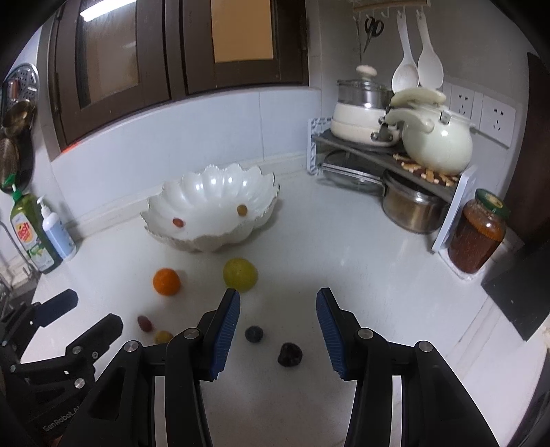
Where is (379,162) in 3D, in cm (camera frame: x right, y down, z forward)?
(19.7, -14.4, 36.2)

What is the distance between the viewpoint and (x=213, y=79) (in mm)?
425

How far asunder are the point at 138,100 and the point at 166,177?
0.236 meters

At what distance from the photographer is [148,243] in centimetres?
39.5

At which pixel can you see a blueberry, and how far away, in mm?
(254, 333), 237 mm

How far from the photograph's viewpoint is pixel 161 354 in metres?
0.065

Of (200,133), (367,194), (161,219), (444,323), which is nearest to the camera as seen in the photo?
(444,323)

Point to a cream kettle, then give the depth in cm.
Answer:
[435, 141], 26.7 cm

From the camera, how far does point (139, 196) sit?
0.466m

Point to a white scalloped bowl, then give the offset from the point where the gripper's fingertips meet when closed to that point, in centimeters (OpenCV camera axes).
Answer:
(209,185), offset (-17.1, -16.1, 36.9)

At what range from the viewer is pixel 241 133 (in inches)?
19.50

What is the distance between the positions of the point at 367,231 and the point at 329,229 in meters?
0.080

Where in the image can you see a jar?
(475, 237)

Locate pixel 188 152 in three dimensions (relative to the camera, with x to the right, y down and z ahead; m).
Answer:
(-0.224, -0.208, 0.465)

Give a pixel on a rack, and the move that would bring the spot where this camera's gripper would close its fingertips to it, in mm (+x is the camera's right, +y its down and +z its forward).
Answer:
(388, 154), offset (230, -207, 250)

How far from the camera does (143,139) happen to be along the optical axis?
39.3 cm

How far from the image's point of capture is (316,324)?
0.257 meters

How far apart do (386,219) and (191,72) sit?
0.601m

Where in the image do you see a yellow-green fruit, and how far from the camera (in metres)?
[240, 274], 0.283 metres

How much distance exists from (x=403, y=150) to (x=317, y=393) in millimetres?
477

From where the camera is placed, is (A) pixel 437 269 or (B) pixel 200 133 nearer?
(A) pixel 437 269

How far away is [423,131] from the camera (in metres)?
0.241

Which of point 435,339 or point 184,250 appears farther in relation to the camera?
point 184,250
